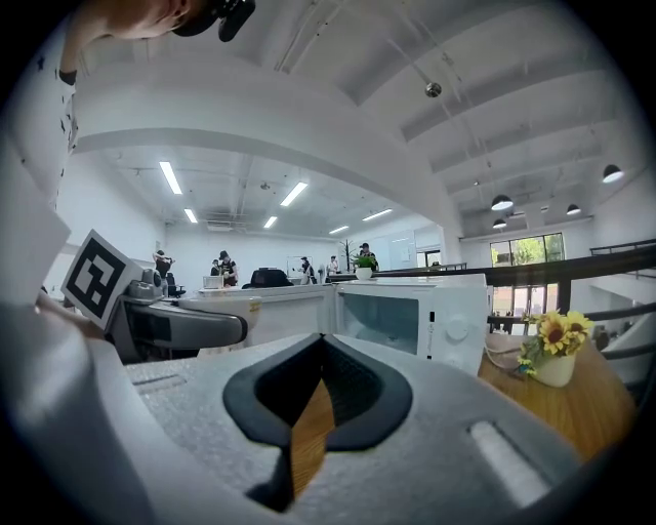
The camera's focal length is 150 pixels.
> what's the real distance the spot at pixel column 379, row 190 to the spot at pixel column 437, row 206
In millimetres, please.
2232 mm
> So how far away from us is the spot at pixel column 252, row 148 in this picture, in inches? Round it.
45 in
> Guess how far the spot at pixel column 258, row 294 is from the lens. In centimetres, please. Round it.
41 cm
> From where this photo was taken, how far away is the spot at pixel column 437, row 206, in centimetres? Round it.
317 cm
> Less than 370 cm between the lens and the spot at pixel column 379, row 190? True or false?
true
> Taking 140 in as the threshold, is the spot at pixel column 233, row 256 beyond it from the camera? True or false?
true
